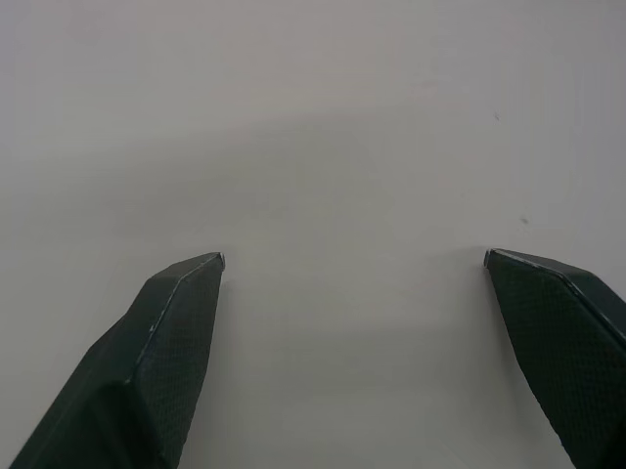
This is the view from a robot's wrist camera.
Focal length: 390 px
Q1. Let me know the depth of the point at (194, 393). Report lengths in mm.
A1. Depth: 77 mm.

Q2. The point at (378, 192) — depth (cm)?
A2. Its depth is about 11.1 cm.

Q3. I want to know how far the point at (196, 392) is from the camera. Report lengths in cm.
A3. About 7.9 cm.

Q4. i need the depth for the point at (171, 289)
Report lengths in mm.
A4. 70 mm or so.

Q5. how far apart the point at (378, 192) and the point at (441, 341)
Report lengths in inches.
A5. Roughly 1.7 in in a straight line.

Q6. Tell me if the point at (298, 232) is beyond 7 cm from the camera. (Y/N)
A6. Y.

